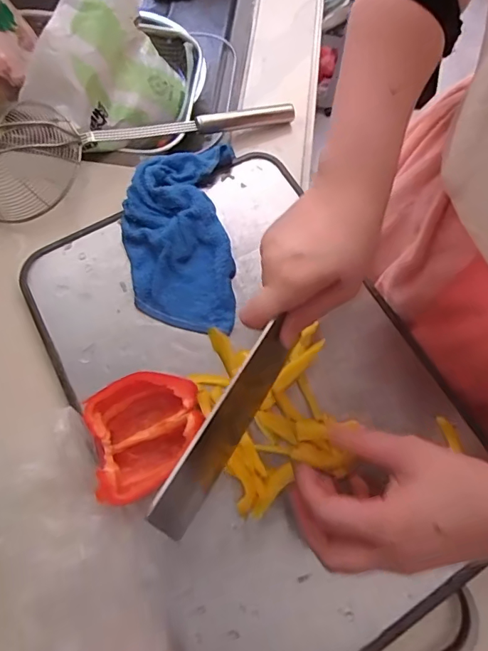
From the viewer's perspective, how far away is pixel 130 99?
509mm

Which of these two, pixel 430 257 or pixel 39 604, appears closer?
pixel 39 604

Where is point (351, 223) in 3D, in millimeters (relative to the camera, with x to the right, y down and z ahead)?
(71, -70, 302)

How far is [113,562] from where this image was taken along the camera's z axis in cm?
35.4

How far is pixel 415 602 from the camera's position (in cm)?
37.8

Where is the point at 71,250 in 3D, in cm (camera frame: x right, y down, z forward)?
(-17.0, -7.6, 44.6)

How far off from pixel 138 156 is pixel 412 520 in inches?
17.58

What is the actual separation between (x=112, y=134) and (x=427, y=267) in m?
0.337

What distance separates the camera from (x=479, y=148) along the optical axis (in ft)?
0.881

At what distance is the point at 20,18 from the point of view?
1.859 feet

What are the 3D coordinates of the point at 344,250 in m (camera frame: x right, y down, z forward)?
(0.065, -0.052, 0.300)

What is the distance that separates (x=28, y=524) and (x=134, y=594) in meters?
0.089

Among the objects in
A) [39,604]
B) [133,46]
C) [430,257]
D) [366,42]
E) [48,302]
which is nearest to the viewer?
[366,42]

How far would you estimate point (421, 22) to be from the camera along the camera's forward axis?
0.953ft

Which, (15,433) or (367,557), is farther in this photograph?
(15,433)

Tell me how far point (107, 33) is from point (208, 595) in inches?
20.94

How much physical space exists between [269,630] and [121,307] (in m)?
0.279

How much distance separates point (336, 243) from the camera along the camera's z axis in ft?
0.989

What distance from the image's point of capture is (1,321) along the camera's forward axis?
0.467 m

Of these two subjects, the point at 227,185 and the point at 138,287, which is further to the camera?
the point at 227,185

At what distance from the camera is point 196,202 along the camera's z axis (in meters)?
0.451

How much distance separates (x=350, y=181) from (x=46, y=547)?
329 mm

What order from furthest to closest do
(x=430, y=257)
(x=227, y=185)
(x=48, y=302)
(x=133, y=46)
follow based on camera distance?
(x=133, y=46) → (x=227, y=185) → (x=48, y=302) → (x=430, y=257)
